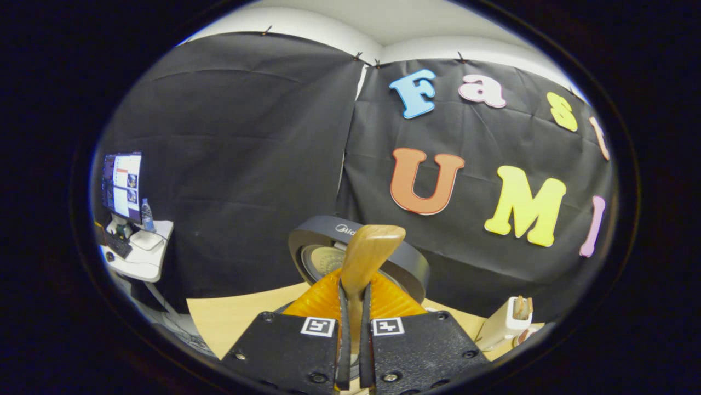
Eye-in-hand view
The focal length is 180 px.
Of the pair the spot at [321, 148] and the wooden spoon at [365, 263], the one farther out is the spot at [321, 148].
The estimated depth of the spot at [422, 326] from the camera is 58 mm.
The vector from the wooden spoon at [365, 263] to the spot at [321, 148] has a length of 842 mm.
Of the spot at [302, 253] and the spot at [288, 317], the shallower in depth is the spot at [288, 317].
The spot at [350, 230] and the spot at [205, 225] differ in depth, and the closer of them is the spot at [350, 230].
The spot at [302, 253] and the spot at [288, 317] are 192 mm apart.
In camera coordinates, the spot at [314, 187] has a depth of 871 mm.
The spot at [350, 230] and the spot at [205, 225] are 920 mm apart.
